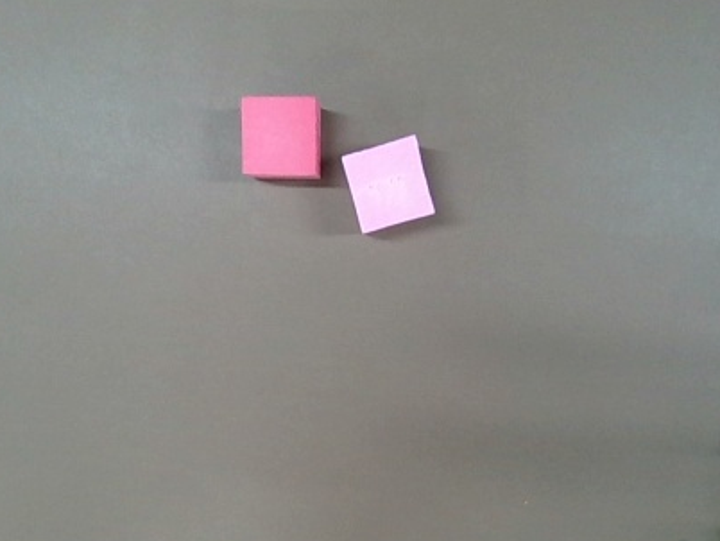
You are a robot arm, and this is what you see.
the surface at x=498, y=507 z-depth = 64.0 centimeters
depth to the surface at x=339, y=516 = 63.8 centimeters
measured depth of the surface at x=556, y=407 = 63.3 centimeters
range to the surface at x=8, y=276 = 61.8 centimeters
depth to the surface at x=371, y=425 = 63.2 centimeters
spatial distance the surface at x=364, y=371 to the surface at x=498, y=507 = 18.2 centimeters
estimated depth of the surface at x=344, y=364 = 62.8 centimeters
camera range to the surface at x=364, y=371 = 62.8 centimeters
